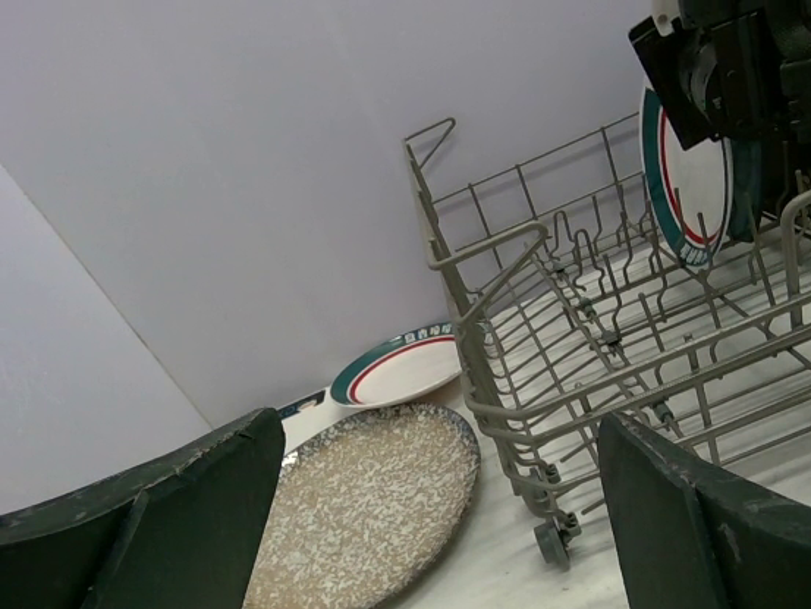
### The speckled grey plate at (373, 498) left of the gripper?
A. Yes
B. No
A.

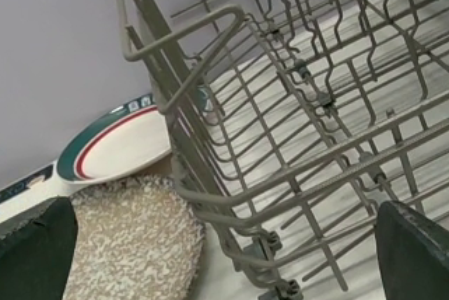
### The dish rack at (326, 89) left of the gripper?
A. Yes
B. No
B.

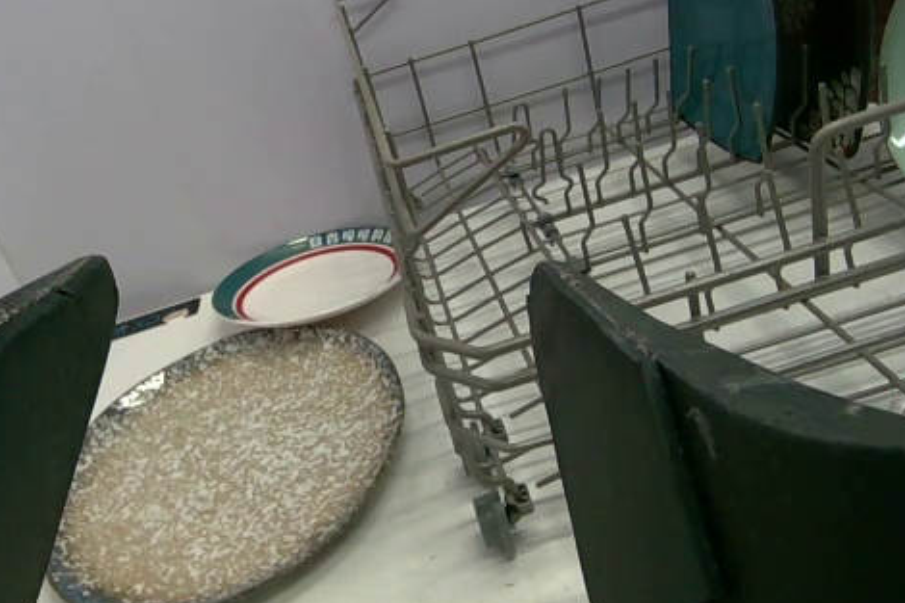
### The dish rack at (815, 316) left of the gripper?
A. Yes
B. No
B.

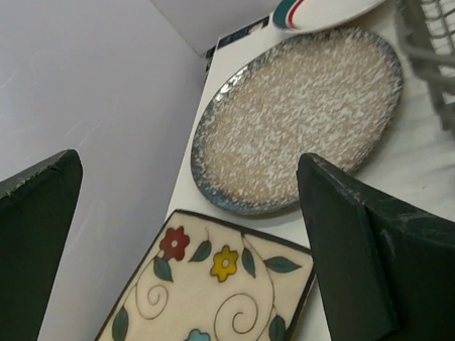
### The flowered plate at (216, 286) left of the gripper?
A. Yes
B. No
B.

